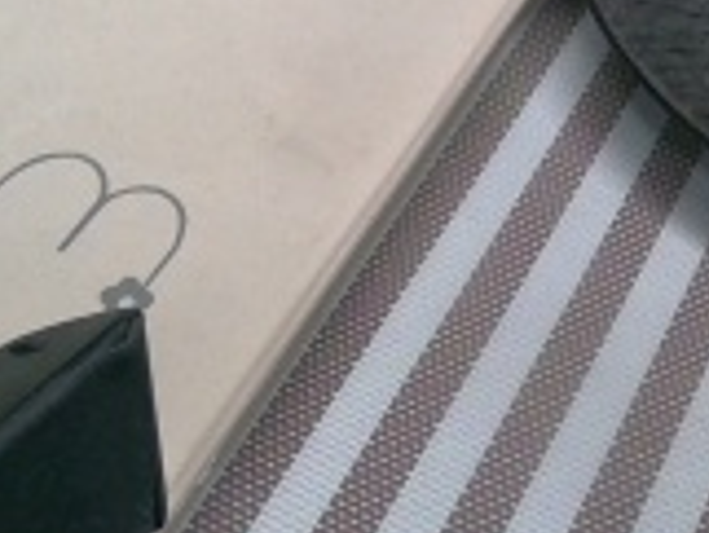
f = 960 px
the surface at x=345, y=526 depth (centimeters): 19.7
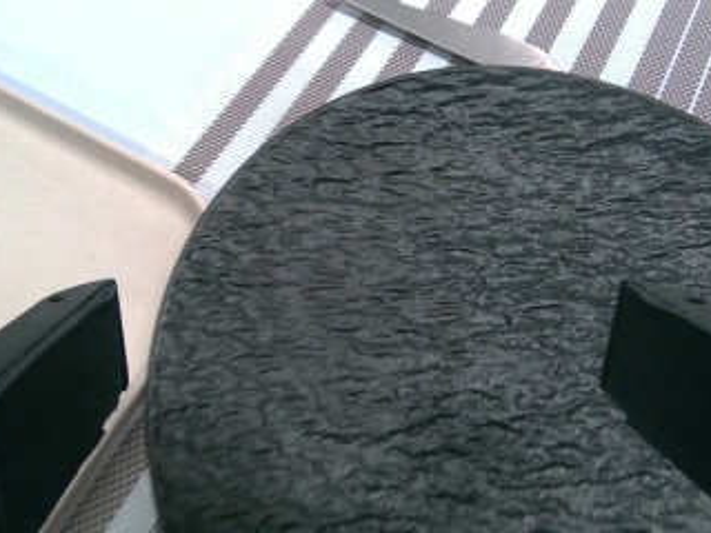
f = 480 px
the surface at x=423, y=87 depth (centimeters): 17.1
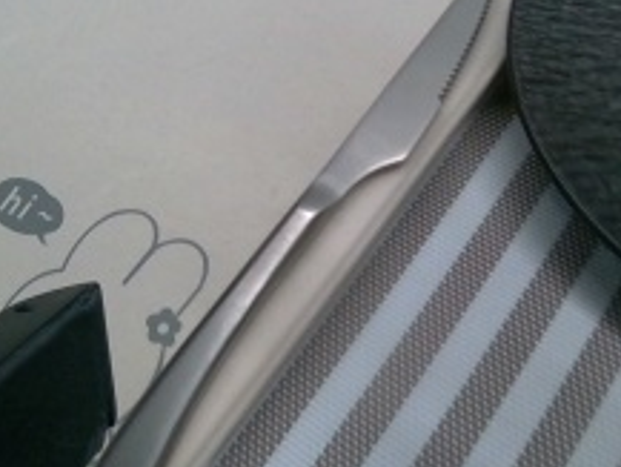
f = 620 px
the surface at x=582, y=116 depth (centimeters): 18.7
